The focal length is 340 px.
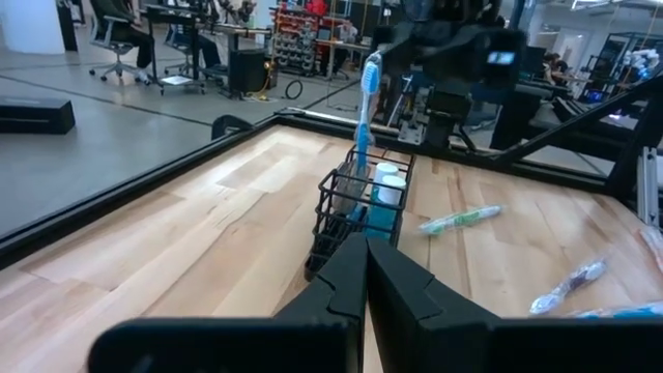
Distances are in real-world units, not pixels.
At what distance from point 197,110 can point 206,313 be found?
3199 millimetres

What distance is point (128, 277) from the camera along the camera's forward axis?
1.057 feet

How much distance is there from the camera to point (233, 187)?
0.491 metres

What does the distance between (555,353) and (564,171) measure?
2.626ft

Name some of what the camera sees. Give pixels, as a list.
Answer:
- upright blue toothbrush [365, 104]

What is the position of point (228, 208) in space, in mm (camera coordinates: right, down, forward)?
(-139, 25, 440)

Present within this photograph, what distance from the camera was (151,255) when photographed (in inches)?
13.75

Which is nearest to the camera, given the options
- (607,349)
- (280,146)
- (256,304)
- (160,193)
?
(607,349)

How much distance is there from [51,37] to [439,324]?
5.024m

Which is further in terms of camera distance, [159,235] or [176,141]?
[176,141]

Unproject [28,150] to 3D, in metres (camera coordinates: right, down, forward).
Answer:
(-1.916, -0.243, 2.079)

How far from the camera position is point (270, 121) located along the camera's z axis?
0.749 meters

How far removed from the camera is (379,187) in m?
0.334

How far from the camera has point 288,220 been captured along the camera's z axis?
435mm

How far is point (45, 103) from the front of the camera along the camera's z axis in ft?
7.717

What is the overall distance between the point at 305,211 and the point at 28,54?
475.8cm

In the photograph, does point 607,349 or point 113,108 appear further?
point 113,108

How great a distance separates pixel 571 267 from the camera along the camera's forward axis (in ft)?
1.393
